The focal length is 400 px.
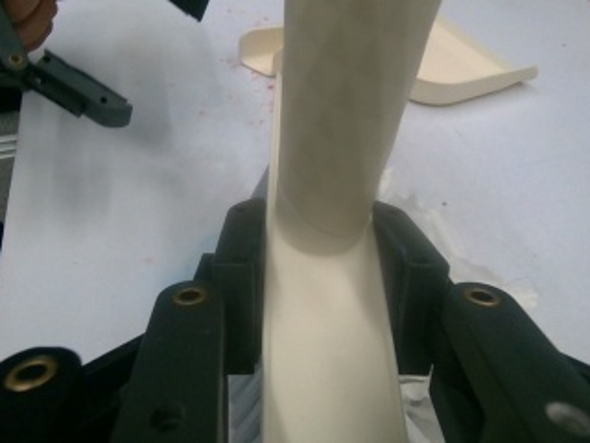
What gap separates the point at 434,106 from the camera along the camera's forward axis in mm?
272

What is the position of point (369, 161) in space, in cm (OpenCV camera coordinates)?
(1.5, -1.2, 7.9)

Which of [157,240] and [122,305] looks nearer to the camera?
[122,305]

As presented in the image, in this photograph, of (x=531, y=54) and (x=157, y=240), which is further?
(x=531, y=54)

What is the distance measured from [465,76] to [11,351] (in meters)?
0.314

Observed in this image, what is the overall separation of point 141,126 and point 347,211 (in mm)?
194

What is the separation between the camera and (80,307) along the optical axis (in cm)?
16.9

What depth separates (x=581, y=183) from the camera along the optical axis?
23.6 cm

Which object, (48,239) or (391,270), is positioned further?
(48,239)

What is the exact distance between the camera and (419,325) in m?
0.081

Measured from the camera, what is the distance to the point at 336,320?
0.082 meters

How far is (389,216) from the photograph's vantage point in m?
0.098

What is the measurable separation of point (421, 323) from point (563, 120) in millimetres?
260

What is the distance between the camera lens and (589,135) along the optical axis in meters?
0.264

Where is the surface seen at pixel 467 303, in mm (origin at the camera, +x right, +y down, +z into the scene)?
(30, 14, 71)

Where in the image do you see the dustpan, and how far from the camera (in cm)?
(465,63), 30.2 cm

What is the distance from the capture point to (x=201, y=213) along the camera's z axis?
204 mm

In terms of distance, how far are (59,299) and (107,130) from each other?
0.369 ft
